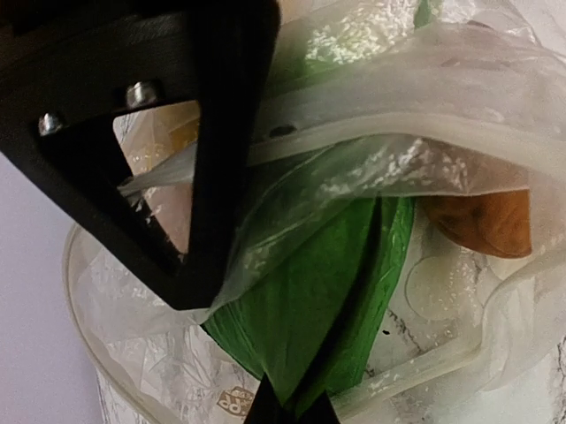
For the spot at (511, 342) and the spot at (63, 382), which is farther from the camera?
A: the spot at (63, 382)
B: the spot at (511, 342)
A
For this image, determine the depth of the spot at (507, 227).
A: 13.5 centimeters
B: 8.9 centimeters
B
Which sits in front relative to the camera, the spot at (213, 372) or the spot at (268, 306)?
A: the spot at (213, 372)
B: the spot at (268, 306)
B
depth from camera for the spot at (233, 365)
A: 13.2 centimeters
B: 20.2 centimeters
B
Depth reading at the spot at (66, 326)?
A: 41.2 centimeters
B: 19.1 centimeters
A
